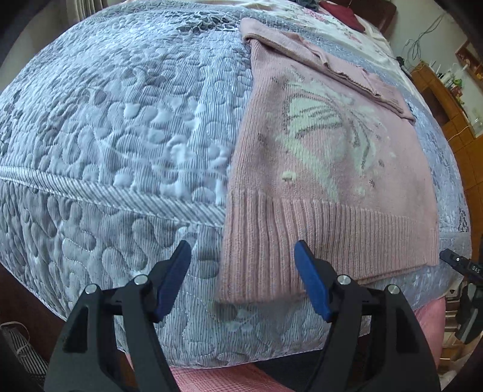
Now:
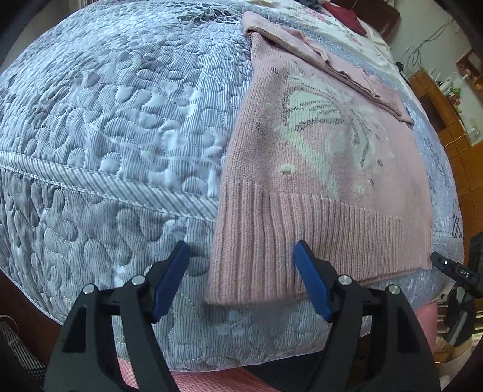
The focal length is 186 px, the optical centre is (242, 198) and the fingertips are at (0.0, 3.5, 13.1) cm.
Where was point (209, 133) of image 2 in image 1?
[214, 145]
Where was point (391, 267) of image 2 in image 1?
[395, 265]
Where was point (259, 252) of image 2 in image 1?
[264, 254]
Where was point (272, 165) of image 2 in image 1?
[274, 173]
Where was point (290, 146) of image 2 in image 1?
[291, 154]
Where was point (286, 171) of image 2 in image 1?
[287, 178]
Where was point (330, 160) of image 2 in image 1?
[329, 165]
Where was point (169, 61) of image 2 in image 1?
[172, 75]
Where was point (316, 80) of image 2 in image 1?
[315, 85]
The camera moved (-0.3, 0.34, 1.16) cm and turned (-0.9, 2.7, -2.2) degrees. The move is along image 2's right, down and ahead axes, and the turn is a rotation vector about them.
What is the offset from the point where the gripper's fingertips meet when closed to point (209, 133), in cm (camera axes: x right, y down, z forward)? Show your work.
Same point in image 1: (214, 145)
Lens distortion: small
With the camera's turn undone = (214, 145) rotated by (0.9, -2.7, 2.2) degrees = (207, 140)
Parallax in y = 140 - 133 = 7 px, too small to triangulate
Depth: about 14.2 cm
Right of the camera: about -2.7 cm
Down from the camera: about -5.3 cm
Offset = (right, down, depth) - fingertips = (-2.7, -5.3, 14.2) - (0.0, 3.5, 13.1) = (-2.7, -8.8, 1.1) cm
Between the fingers? no
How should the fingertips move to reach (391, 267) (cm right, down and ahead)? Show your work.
Same point in image 1: (395, 265)
Lens distortion: large, but it mostly cancels out here
With the camera's turn undone = (395, 265) rotated by (0.9, -2.7, 2.2) degrees = (378, 265)
Parallax in x = 378 - 391 = -13 px
Pixels from centre = 378 - 242 = 136 px
Depth = (focal length * move right - pixels from centre * move ahead) / parallax = (186 * (-0.3) - 136 * 1.16) / (-13) = (-55.8 - 157.76) / (-13) = -213.56 / (-13) = 16.4 cm
Right of the camera: about 18.7 cm
Down from the camera: about 8.6 cm
Offset = (right, down, depth) - fingertips = (18.7, 8.6, 16.4) - (0.0, 3.5, 13.1) = (18.7, 5.1, 3.3) cm
Between the fingers? no
